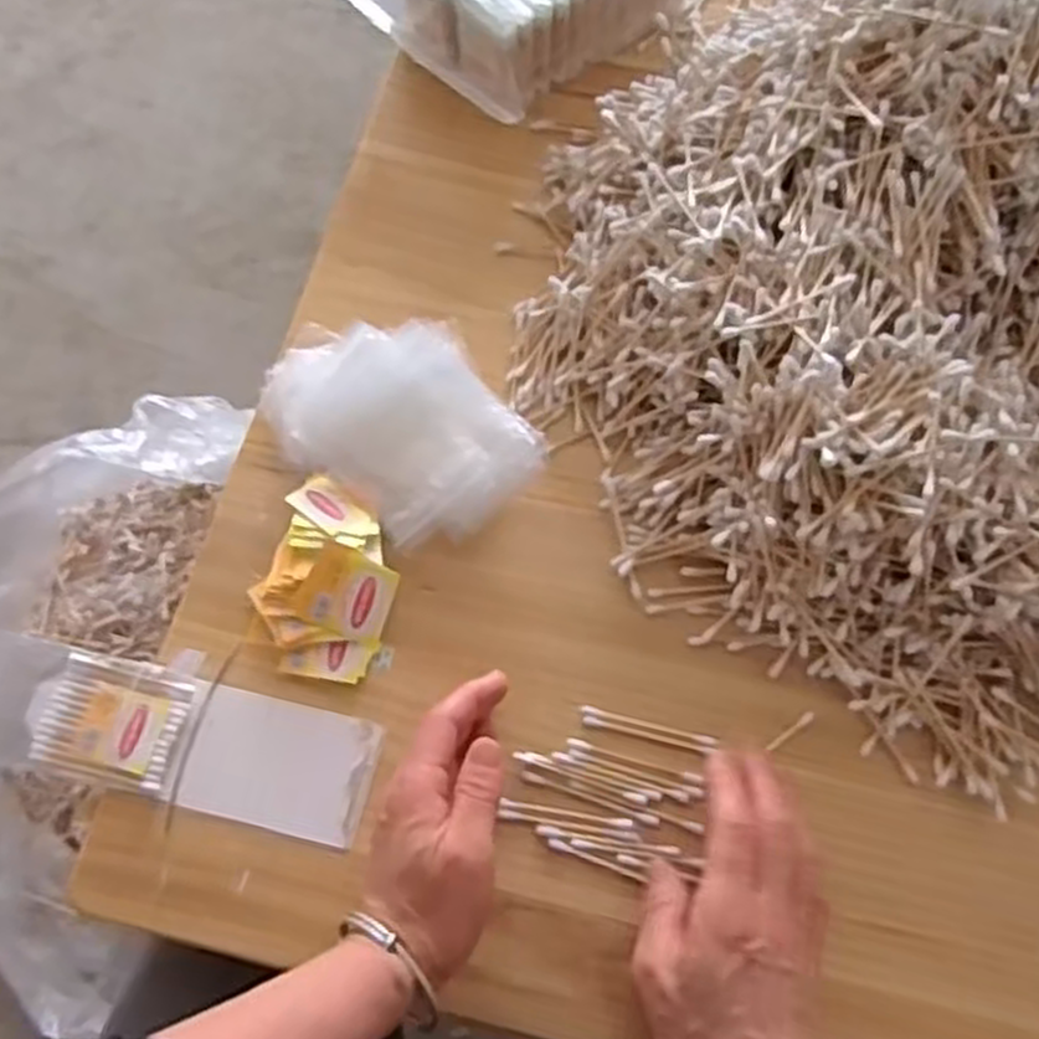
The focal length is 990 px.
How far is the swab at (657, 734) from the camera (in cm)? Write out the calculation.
Edge pixels: (579, 715), (716, 747)
Real size: about 7.1 cm
Size in pixels = sqrt((716 - 579)^2 + (747 - 715)^2) = 141 px
Depth = focal length * real size / size in pixels = 990 * 7.1 / 141 = 49.9 cm
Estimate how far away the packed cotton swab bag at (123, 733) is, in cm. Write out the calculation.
Edge pixels: (34, 696), (181, 740)
Real size: about 7.7 cm
Size in pixels = sqrt((181 - 34)^2 + (740 - 696)^2) = 153 px
Depth = focal length * real size / size in pixels = 990 * 7.7 / 153 = 49.8 cm
